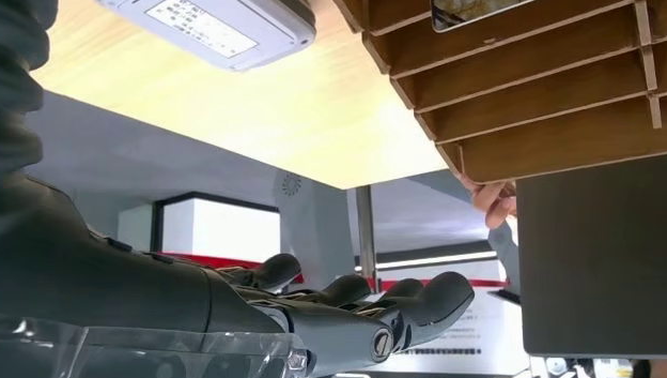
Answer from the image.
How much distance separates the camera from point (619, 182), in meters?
Approximately 0.278 m

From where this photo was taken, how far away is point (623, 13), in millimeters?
Approximately 178 mm

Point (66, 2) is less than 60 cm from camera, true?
Yep

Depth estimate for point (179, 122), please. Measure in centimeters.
Approximately 50.5 cm

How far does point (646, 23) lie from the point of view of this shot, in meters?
Approximately 0.164 m

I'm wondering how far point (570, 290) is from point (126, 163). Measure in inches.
Approximately 116.5 in

